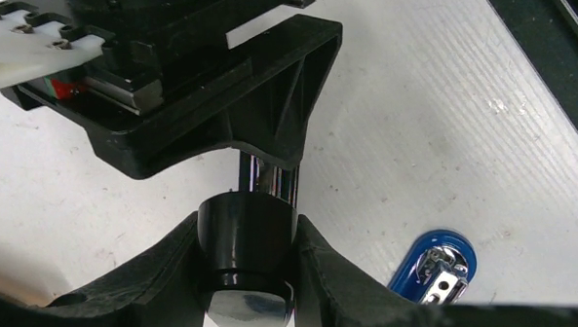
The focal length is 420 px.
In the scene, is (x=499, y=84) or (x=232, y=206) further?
(x=499, y=84)

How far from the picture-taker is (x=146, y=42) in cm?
10.1

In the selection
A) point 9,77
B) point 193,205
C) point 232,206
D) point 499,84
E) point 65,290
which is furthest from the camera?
point 65,290

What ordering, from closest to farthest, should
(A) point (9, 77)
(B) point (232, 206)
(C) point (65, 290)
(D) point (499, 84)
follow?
(A) point (9, 77) → (B) point (232, 206) → (D) point (499, 84) → (C) point (65, 290)

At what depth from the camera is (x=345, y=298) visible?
0.08 metres

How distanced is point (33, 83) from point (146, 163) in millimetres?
46

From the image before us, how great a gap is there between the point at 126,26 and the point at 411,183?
194mm

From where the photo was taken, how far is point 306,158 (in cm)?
26.7

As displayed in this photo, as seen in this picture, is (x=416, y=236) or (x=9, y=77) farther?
(x=416, y=236)

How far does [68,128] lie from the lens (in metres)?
0.30

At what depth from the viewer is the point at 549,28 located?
23.5cm

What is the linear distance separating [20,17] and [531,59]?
0.24 m

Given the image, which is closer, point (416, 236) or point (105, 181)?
point (416, 236)

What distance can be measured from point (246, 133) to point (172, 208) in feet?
0.49

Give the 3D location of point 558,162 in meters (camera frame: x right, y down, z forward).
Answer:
(0.149, -0.001, 0.241)

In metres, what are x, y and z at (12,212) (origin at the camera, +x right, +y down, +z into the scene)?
(-0.218, 0.039, 0.316)

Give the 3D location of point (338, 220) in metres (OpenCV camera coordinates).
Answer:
(0.031, 0.036, 0.268)

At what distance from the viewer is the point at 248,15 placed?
0.426 feet

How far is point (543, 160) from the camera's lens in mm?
242

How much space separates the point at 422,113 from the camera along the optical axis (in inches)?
9.90

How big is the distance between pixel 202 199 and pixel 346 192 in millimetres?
97

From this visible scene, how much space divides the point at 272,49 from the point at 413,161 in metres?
0.14

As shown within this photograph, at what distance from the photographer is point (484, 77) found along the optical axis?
0.797 feet
